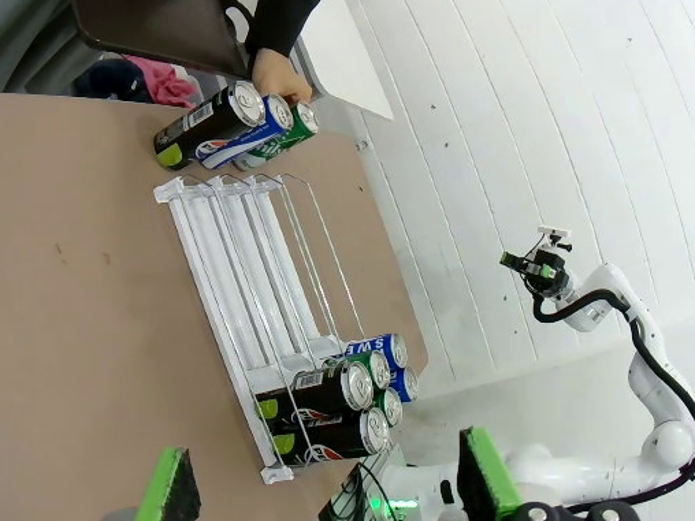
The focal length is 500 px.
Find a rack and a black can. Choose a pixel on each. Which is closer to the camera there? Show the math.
Rack: at (252, 290), depth ≈ 64.8 cm
Black can: at (356, 434), depth ≈ 52.6 cm
Comparison: 52.6 < 64.8
Closer to the camera: black can
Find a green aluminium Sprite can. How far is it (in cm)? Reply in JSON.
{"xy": [374, 358], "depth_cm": 60.7}
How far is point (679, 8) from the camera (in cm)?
153.0
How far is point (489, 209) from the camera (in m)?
2.072
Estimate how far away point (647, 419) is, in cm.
187.6
